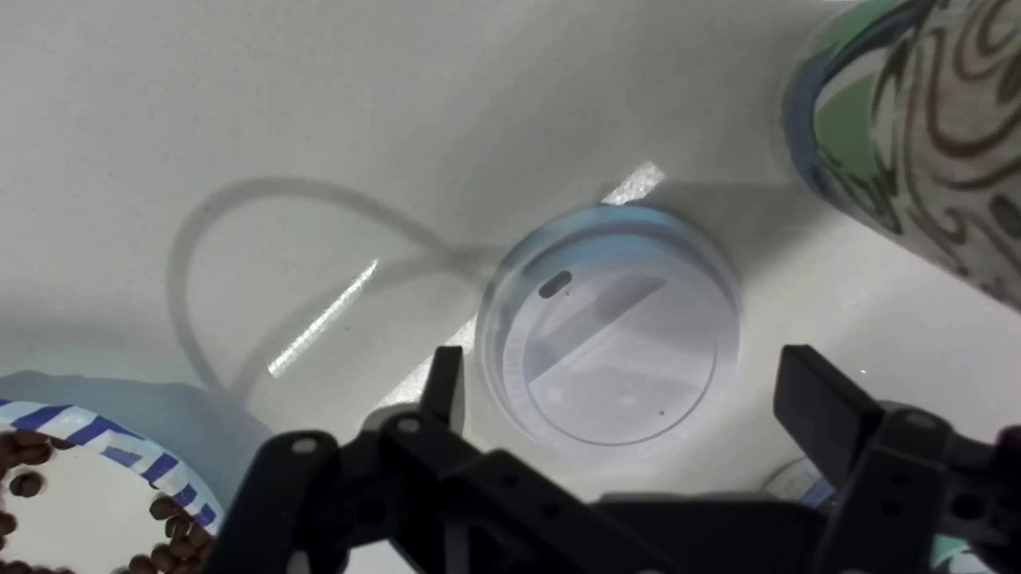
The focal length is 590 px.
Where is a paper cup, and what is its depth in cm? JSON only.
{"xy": [917, 151], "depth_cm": 10.9}
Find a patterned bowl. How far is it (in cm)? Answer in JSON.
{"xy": [88, 431], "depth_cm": 16.1}
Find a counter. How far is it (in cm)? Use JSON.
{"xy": [359, 96], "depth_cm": 17.0}
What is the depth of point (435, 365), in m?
0.143
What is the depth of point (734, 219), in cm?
19.0
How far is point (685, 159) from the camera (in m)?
0.182
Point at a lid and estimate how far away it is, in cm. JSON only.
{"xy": [614, 344], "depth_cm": 20.2}
